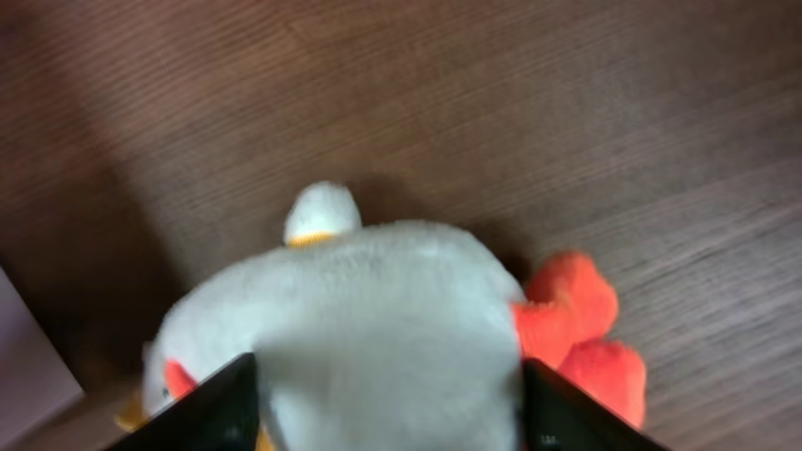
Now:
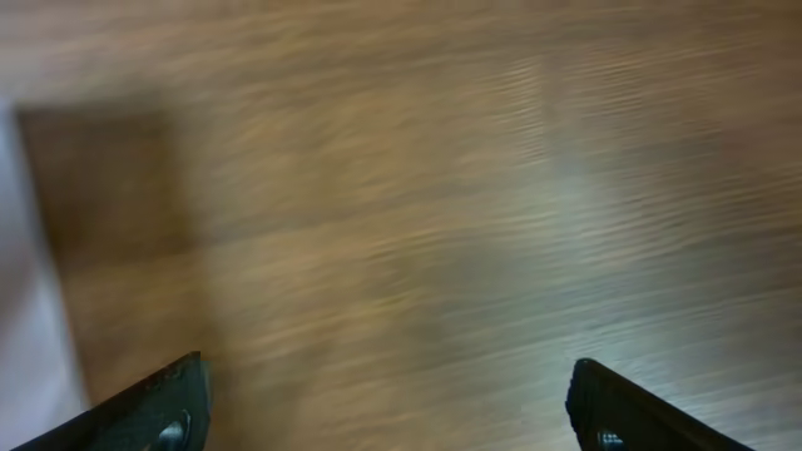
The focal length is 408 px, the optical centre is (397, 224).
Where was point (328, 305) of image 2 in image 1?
[195, 65]
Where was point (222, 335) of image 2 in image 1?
[86, 124]
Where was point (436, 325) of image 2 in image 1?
[331, 66]
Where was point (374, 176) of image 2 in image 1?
out of view
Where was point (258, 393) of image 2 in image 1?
[144, 186]
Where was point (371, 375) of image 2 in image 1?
[267, 142]
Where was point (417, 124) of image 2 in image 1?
out of view
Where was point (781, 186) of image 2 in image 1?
out of view
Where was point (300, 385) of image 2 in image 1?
[187, 168]
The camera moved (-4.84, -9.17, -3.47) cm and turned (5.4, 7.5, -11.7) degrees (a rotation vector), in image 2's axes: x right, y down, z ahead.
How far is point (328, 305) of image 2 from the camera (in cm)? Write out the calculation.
In image 1: (195, 65)
Lens distortion: small
Without the rotation = (195, 65) rotated by (-5.4, -7.5, 11.7) degrees = (168, 54)
Disparity in y = 54 − 305 = -251 px
Pixels from centre = 54 − 224 = -170 px
Depth = (focal length × move down − pixels from centre × move ahead) / disparity = (408 × (-9.17) − (-170) × (-3.47)) / (-251) = (-3741.36 − 589.9) / (-251) = -4331.26 / (-251) = 17.3 cm
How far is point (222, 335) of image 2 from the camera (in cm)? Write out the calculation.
In image 1: (86, 124)
Lens distortion: small
Without the rotation = (86, 124) rotated by (-5.4, -7.5, 11.7) degrees = (29, 83)
Disparity in y = 83 − 335 = -252 px
Pixels from centre = 83 − 224 = -141 px
Depth = (focal length × move down − pixels from centre × move ahead) / disparity = (408 × (-9.17) − (-141) × (-3.47)) / (-252) = (-3741.36 − 489.27) / (-252) = -4230.63 / (-252) = 16.8 cm
